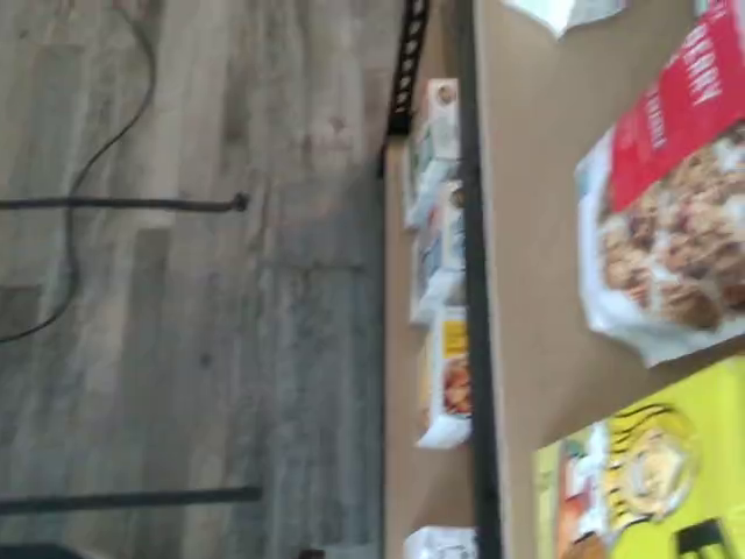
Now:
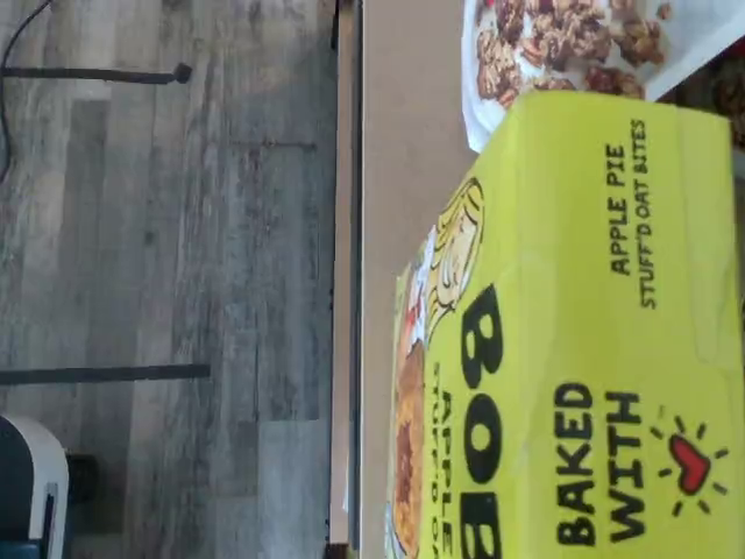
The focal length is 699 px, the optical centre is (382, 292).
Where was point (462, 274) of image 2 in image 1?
[668, 492]
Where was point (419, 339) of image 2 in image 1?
[595, 532]
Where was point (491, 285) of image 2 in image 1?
[719, 518]
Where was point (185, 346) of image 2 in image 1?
[238, 468]
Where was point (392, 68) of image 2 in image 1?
[515, 254]
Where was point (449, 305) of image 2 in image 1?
[649, 515]
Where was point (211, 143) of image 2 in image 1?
[265, 267]
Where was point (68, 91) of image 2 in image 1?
[132, 221]
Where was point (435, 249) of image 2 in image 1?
[612, 450]
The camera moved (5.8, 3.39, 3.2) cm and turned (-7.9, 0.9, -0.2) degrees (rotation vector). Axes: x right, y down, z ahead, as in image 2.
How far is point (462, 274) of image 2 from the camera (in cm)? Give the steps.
Match in image 1: (668, 492)
Lens distortion: small
Corrected for the turn = (668, 492) rotated by (7.9, -0.9, 0.2) degrees = (647, 391)
Disparity in x = 647 - 462 = 185 px
Pixels from centre = 647 - 382 = 265 px
Depth = (focal length × move right - pixels from centre × move ahead) / disparity = (699 × 5.8 - 265 × 3.2) / 185 = (4054.2 - 848) / 185 = 3206.2 / 185 = 17.3 cm
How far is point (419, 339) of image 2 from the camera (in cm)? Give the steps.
Match in image 1: (595, 532)
Lens distortion: small
Corrected for the turn = (595, 532) rotated by (7.9, -0.9, 0.2) degrees = (575, 428)
Disparity in x = 575 - 419 = 156 px
Pixels from centre = 575 - 382 = 193 px
Depth = (focal length × move right - pixels from centre × move ahead) / disparity = (699 × 5.8 - 193 × 3.2) / 156 = (4054.2 - 617.6) / 156 = 3436.6 / 156 = 22.0 cm
